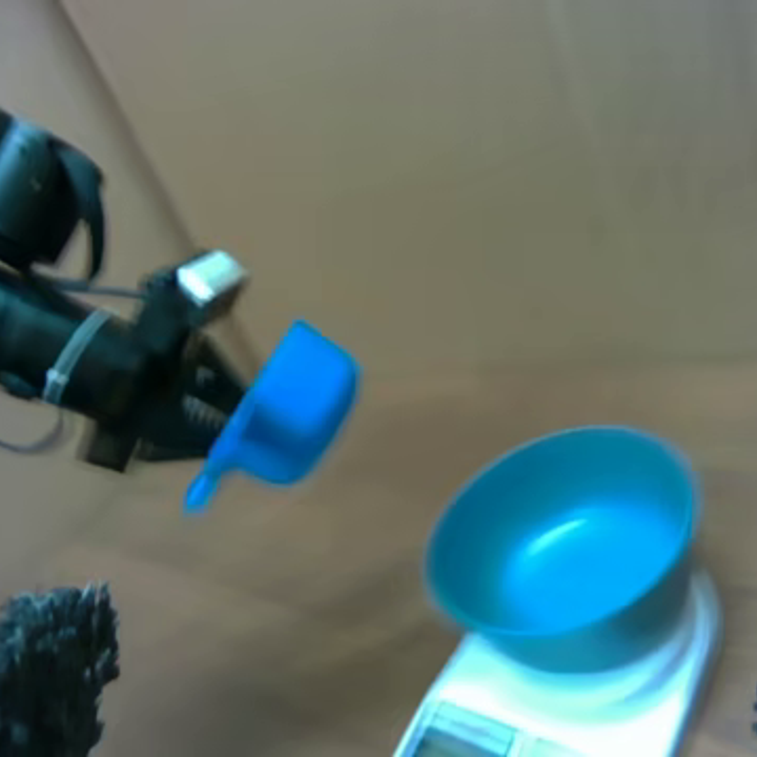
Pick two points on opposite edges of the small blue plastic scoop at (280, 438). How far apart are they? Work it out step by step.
Real span: about 4.6 cm
Edges: (237, 410), (314, 461)
Apparent span = sqrt((314 - 237)^2 + (461 - 410)^2) = 92 px
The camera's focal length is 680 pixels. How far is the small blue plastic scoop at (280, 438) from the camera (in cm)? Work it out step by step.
Depth = focal length * real span / apparent span = 680 * 4.6 / 92 = 34.0 cm
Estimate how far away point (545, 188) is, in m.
0.660
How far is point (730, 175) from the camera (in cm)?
56.1
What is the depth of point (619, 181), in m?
0.616
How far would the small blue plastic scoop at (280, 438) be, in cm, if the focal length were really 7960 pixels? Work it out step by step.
Depth = focal length * real span / apparent span = 7960 * 4.6 / 92 = 398.0 cm
